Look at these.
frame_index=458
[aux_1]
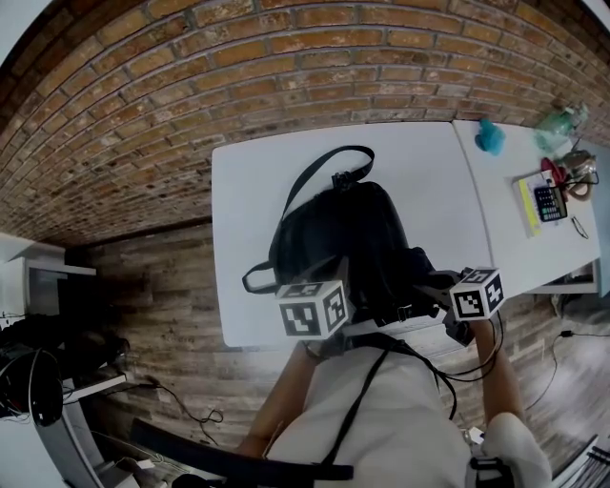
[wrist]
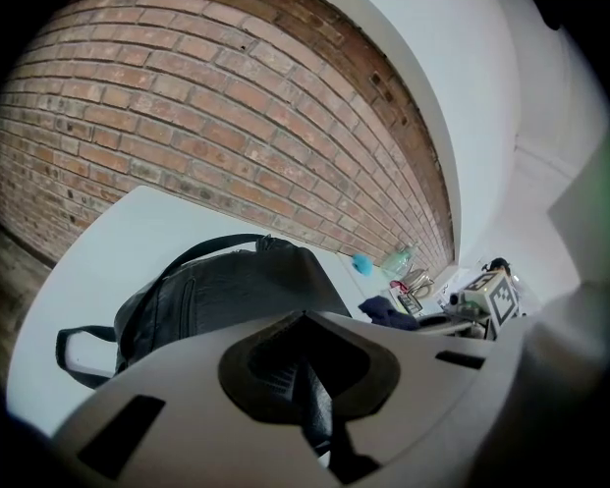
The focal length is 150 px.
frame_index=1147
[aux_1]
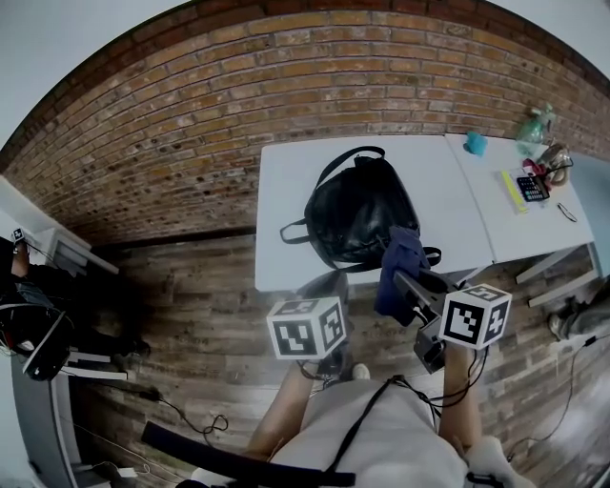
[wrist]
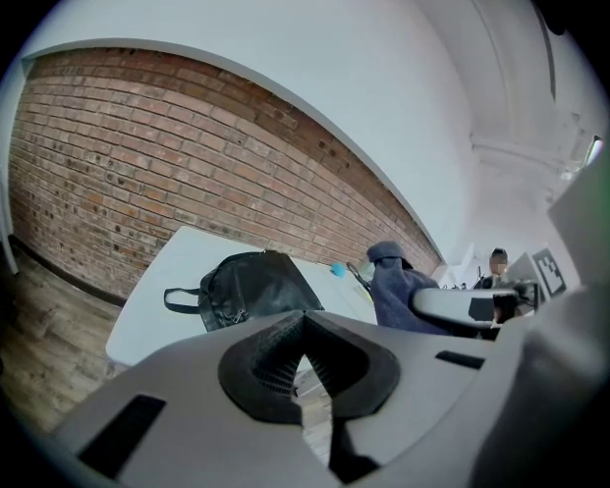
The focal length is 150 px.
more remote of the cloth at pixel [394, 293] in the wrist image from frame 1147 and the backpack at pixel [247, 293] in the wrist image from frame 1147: The backpack.
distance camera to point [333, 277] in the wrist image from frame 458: 54.7 centimetres.
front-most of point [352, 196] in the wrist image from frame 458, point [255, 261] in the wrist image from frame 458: Point [255, 261] in the wrist image from frame 458.
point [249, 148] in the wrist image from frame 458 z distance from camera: 34.3 centimetres.
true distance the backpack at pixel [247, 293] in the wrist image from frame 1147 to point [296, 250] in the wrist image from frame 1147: 56.1 centimetres.
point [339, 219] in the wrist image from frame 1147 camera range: 91.4 centimetres.
